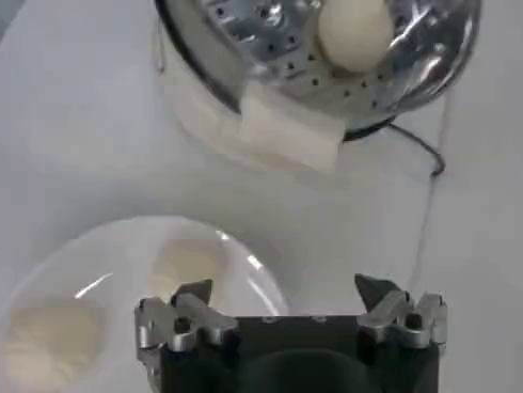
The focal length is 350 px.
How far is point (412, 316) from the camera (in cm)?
13.0
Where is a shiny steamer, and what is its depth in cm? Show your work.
Pixel: (320, 48)
Opposite edges: (162, 86), (450, 86)
Apparent size = 450 - 162 = 288 px
Actual size ~ 28.9 cm
Distance = focal length * actual size / apparent size = 350 * 28.9 / 288 = 35.1 cm
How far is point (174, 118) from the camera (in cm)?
42.7
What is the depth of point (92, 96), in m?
0.399
